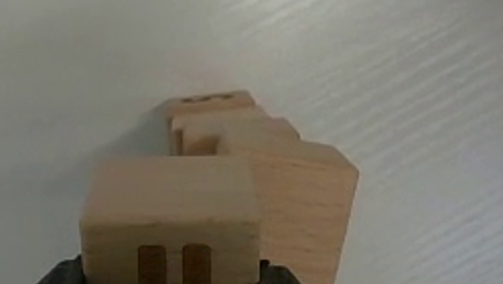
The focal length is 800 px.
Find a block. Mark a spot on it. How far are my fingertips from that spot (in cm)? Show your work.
Where the fingertips would meet: at (174, 278), depth ≈ 14.9 cm
Block: at (169, 224), depth ≈ 13.3 cm
Ahead = object depth − fingertip depth = 13.3 − 14.9 = -1.6 cm
Right of the fingertips ≈ 0.0 cm
Down from the fingertips ≈ -1.1 cm
Total distance = √(ahead² + right² + down²) = √((-1.6)² + 0.0² + (-1.1)²) = 1.9 cm
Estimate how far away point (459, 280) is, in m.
0.305
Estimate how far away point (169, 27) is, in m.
0.282
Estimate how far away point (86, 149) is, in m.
0.291
